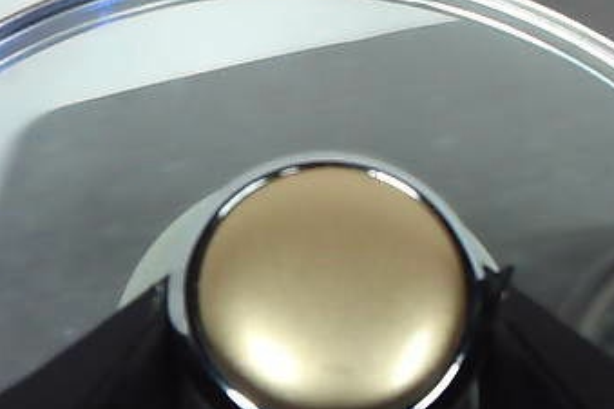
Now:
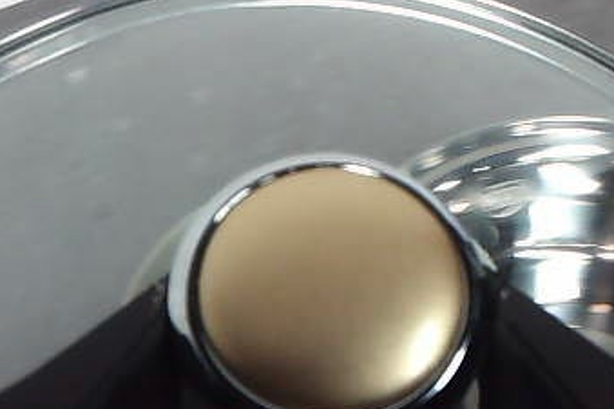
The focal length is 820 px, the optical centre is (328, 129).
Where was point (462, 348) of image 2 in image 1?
moved
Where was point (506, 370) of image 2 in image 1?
on the gripper
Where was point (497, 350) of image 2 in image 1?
on the gripper
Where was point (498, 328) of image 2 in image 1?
on the gripper
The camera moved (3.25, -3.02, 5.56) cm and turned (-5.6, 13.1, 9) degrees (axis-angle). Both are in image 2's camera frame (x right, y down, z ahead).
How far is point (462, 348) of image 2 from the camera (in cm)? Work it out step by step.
Match in image 1: it moved, so can't triangulate
Estimated depth ≈ 10.0 cm
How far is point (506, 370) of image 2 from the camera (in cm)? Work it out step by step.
Match in image 1: it moves with the camera, so can't triangulate
Estimated depth ≈ 10.6 cm
